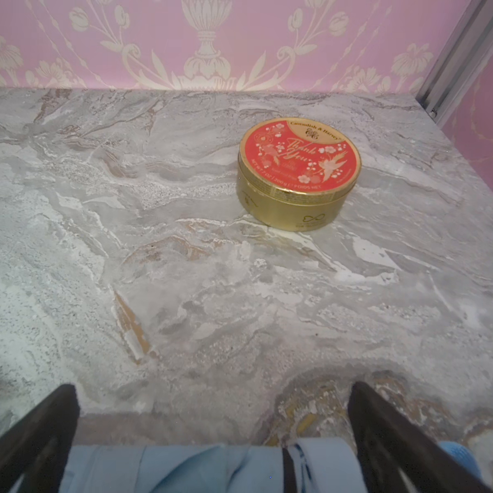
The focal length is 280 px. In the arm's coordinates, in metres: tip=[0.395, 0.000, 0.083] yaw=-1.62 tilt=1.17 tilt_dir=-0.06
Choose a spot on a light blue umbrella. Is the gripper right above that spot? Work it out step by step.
Light blue umbrella: at (198, 467)
Where the gripper would land: (207, 433)
Error right in the picture ≈ -0.004 m
Error up in the picture ≈ -0.016 m
Picture right, in the arm's axes = (cos(yaw), sin(yaw)) = (cos(-1.62), sin(-1.62)) = (-0.049, -0.999)
Picture up, in the arm's axes = (-sin(yaw), cos(yaw)) = (0.999, -0.049)
Move = error right · picture right + error up · picture up = -0.004 · (-0.049, -0.999) + (-0.016) · (0.999, -0.049) = (-0.016, 0.005) m
New position = tip + move = (0.395, 0.000) + (-0.016, 0.005) = (0.379, 0.005) m
Distance to move = √((-0.016)² + 0.005²) = 0.017 m
Lined up (within 0.02 m)? 0.017 < 0.02, so yes
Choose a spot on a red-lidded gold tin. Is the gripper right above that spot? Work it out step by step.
Red-lidded gold tin: at (297, 171)
Where the gripper would land: (207, 433)
Error right in the picture ≈ 0.067 m
Error up in the picture ≈ 0.155 m
Picture right, in the arm's axes = (cos(yaw), sin(yaw)) = (cos(-1.62), sin(-1.62)) = (-0.049, -0.999)
Picture up, in the arm's axes = (-sin(yaw), cos(yaw)) = (0.999, -0.049)
Move = error right · picture right + error up · picture up = 0.067 · (-0.049, -0.999) + 0.155 · (0.999, -0.049) = (0.152, -0.075) m
New position = tip + move = (0.395, 0.000) + (0.152, -0.075) = (0.547, -0.075) m
Distance to move = √(0.152² + (-0.075)²) = 0.169 m
Lined up (within 0.02 m)? 0.169 ≥ 0.02, so no
